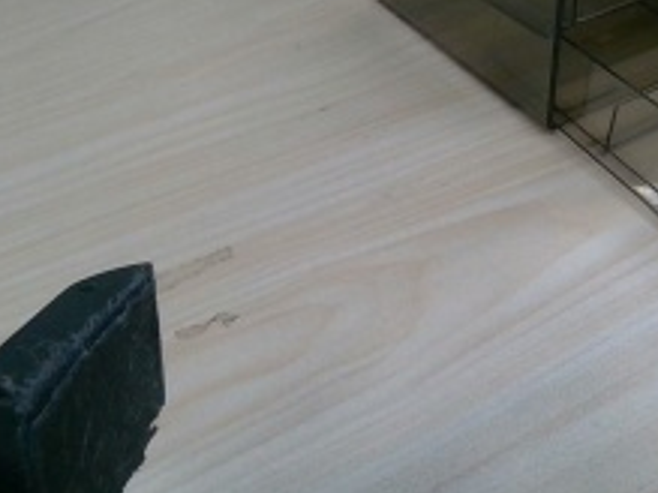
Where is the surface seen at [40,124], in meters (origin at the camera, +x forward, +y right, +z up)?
(0.285, -0.123, 0.052)

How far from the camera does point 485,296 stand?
0.618ft

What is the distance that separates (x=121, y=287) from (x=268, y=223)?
0.135 metres

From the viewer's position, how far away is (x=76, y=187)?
0.252 meters

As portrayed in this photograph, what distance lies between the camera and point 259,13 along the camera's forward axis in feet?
1.053

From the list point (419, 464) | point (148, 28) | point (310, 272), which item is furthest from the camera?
point (148, 28)

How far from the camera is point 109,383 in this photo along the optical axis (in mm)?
81

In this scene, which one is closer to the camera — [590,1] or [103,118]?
[590,1]

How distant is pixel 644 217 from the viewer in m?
0.199

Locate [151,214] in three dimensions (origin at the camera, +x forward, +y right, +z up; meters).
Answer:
(0.235, -0.062, 0.011)

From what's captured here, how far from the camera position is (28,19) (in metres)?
0.354

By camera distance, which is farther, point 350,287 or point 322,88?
point 322,88

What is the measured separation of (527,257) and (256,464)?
9.9 cm

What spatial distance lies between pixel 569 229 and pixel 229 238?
0.110 m

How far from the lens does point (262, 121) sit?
0.262 metres

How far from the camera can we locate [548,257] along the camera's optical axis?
0.194 meters

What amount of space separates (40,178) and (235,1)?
0.138m

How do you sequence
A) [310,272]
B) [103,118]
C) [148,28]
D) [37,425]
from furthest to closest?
[148,28], [103,118], [310,272], [37,425]

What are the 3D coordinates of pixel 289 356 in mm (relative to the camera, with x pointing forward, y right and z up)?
(186, -11, -31)

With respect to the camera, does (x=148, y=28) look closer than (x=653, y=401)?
No

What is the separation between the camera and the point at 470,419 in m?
0.164

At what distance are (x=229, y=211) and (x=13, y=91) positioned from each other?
0.146 m

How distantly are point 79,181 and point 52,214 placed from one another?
0.018m
